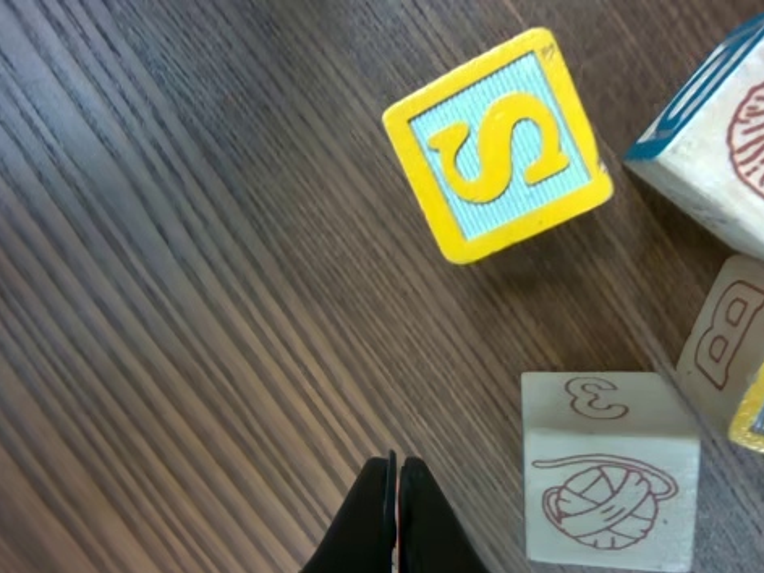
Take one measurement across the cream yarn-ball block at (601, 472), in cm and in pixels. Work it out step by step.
Actual size ≈ 3.0 cm
Endpoints: (523, 472), (698, 472)
Size in pixels = 698 − 523 = 175 px
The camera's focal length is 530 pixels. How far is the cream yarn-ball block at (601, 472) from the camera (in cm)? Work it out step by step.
Depth = focal length × actual size ÷ size in pixels = 530 × 3.0 ÷ 175 = 9.1 cm
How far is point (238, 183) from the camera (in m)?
0.13
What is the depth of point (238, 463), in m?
0.15
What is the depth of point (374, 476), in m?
0.08
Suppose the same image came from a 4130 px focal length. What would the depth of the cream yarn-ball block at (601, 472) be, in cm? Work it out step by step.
Depth = focal length × actual size ÷ size in pixels = 4130 × 3.0 ÷ 175 = 70.8 cm
